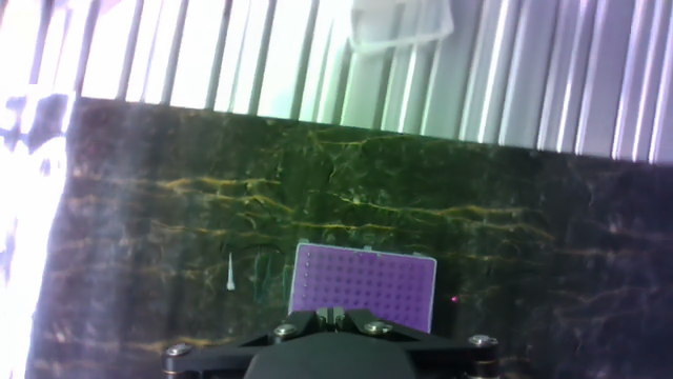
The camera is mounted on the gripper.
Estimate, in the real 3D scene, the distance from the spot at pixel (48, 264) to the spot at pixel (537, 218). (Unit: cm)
45.7
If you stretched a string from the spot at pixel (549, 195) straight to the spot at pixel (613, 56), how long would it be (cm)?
15.5
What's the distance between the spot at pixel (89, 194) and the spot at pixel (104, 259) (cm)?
6.0
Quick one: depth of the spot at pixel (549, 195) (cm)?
46.6
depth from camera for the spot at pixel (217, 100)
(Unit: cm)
44.4
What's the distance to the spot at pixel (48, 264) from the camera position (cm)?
42.8
